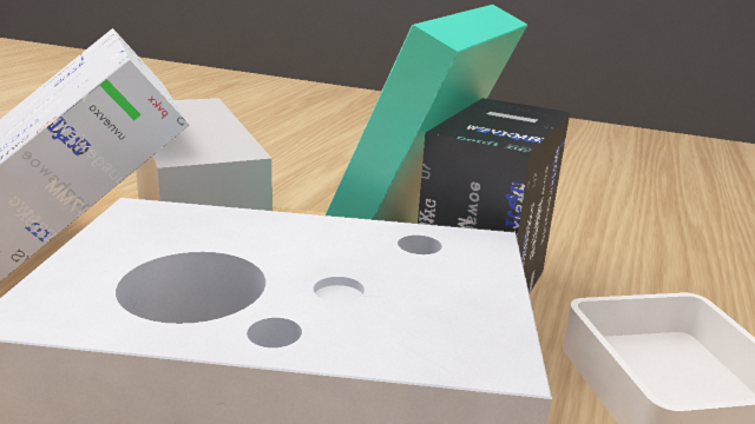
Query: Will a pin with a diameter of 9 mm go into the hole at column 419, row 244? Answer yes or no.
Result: yes
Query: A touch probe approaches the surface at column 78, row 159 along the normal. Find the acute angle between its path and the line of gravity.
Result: 90 degrees
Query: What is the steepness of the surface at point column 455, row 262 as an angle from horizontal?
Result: 0 degrees
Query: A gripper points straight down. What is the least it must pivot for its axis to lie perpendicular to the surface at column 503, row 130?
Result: 0 degrees
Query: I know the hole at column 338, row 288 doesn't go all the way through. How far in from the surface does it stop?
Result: 4 mm
